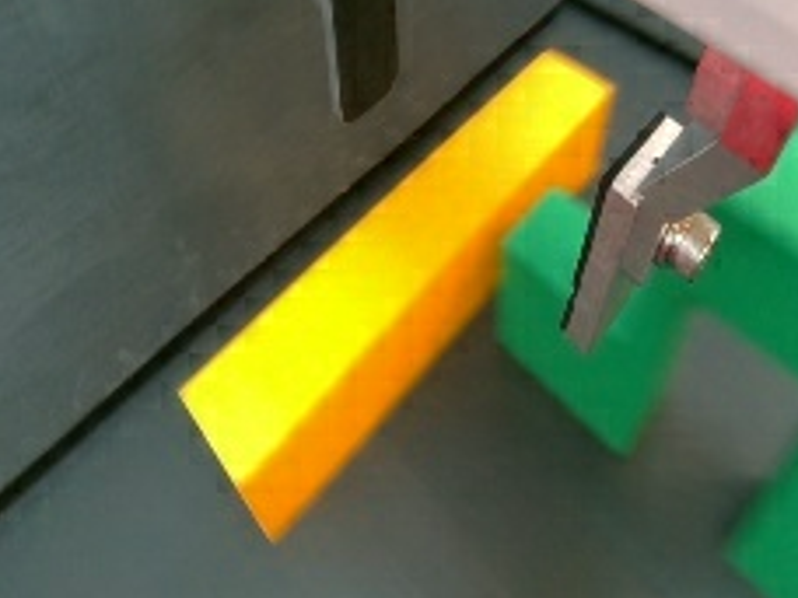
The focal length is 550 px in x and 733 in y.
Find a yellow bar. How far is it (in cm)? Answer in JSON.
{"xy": [285, 407], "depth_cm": 17.6}
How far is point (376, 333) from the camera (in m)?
0.19
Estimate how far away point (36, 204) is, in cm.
20.5
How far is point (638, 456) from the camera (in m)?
0.20
